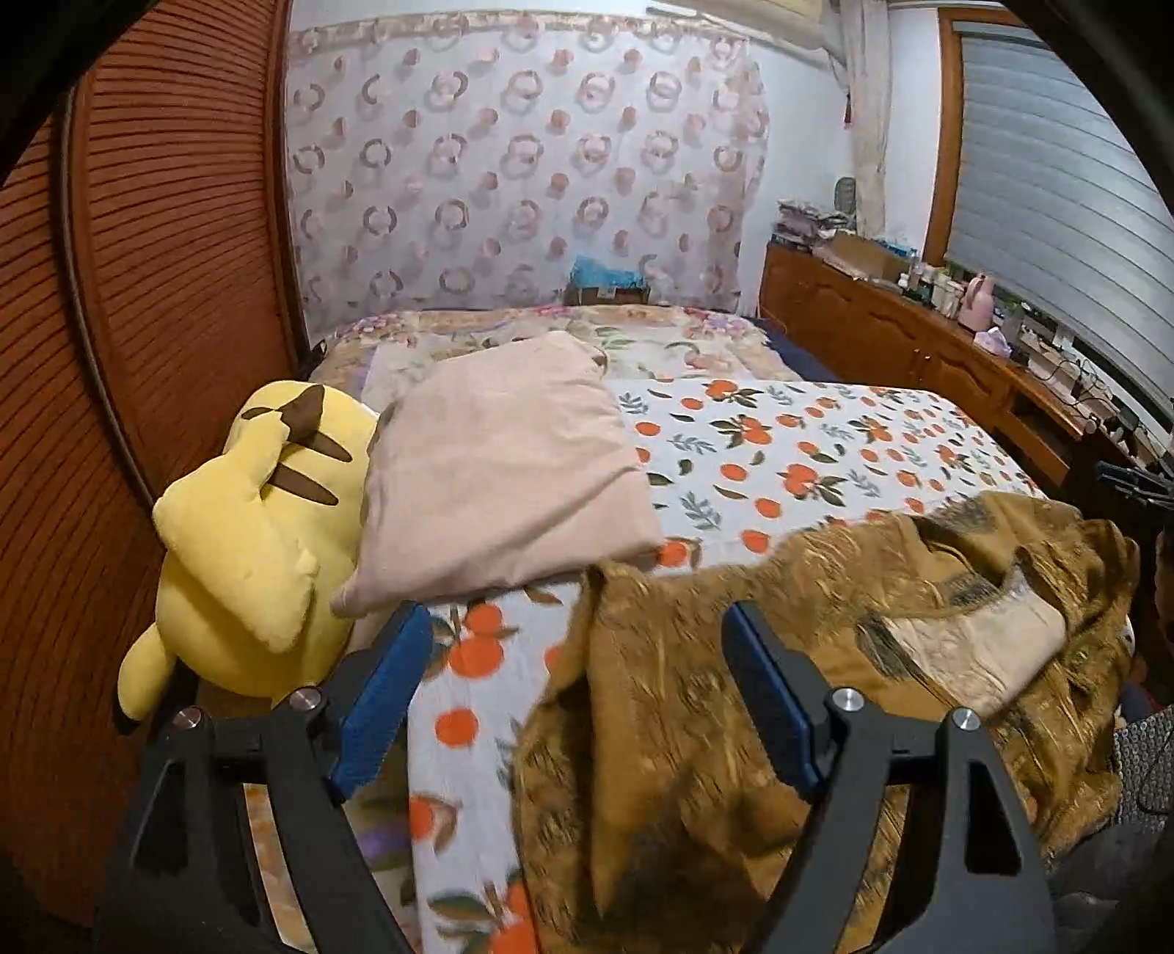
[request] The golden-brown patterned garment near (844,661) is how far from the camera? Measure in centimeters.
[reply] 17.4 cm
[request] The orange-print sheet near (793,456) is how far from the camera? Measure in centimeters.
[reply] 33.4 cm
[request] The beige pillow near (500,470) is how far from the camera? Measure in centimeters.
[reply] 26.0 cm
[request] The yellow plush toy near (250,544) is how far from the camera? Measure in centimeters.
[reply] 31.0 cm
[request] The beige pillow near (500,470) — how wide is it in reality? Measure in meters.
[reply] 0.171 m
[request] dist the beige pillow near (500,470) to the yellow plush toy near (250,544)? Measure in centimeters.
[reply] 24.1 cm
